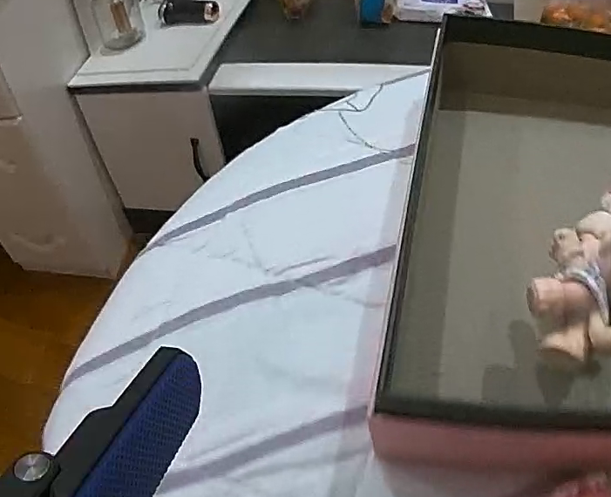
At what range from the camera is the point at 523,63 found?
0.944 ft

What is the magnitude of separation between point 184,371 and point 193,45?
3.130 ft

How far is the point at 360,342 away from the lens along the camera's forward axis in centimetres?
22.9

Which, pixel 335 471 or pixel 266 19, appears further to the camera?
pixel 266 19

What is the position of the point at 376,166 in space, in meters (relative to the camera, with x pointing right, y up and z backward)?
(0.039, 0.045, -0.295)

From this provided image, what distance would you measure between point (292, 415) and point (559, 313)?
0.11 metres

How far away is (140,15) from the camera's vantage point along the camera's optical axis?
39.89 inches

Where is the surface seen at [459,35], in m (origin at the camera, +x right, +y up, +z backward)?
(0.088, 0.125, -0.288)

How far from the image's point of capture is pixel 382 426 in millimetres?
166

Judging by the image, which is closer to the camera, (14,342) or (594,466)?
(594,466)

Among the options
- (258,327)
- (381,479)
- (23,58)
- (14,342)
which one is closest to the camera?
(381,479)

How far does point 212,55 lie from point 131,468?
93.6 cm

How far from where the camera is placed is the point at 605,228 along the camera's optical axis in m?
0.19

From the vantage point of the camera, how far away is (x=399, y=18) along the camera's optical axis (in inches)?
39.21

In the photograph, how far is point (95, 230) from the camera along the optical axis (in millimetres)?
1129

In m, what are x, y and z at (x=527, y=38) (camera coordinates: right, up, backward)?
(0.127, 0.123, -0.278)

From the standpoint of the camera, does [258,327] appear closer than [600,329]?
No

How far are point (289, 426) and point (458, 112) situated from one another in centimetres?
21.2

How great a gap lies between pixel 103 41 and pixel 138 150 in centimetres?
23.6

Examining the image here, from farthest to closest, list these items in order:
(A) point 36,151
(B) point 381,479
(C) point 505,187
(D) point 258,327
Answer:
1. (A) point 36,151
2. (C) point 505,187
3. (D) point 258,327
4. (B) point 381,479

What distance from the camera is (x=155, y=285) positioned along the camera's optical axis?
0.862ft

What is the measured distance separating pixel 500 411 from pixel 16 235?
48.59 inches

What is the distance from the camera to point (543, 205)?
258mm
